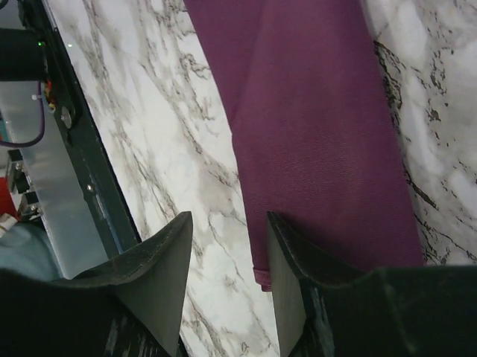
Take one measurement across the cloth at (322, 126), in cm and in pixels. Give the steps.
Physical size: about 7.6 cm
Opposite edges: (234, 149), (388, 110)
Apparent size = sqrt((388 - 234)^2 + (149 - 110)^2) = 159 px
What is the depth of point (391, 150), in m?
0.11
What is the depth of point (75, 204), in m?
0.50
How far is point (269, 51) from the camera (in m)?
0.13
